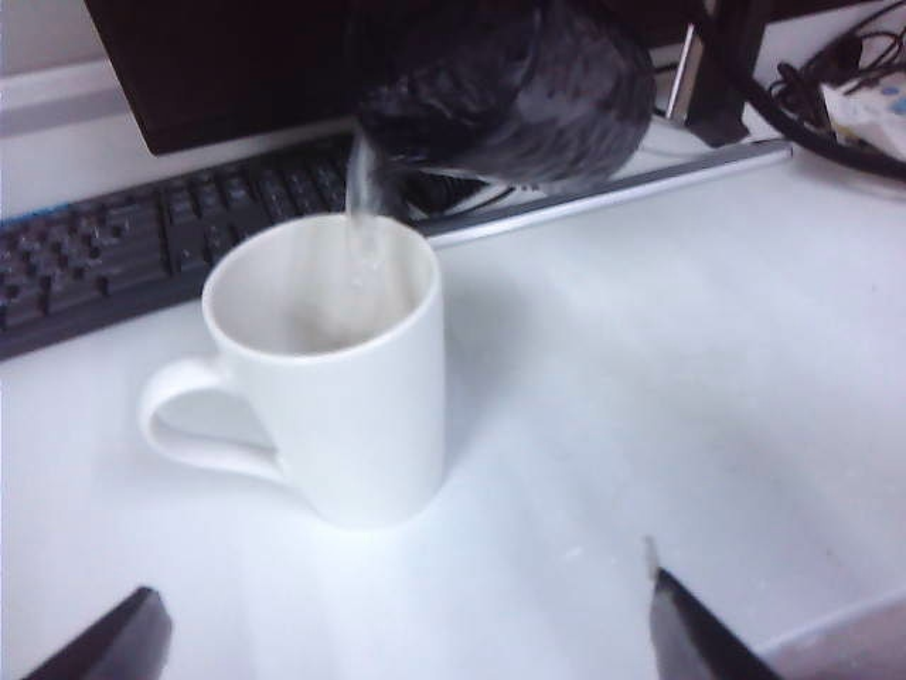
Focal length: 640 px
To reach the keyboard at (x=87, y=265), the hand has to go left.
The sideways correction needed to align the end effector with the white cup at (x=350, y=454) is four centimetres left.
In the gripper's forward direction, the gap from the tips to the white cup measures thirteen centimetres.
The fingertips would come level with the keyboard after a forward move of thirty-one centimetres.
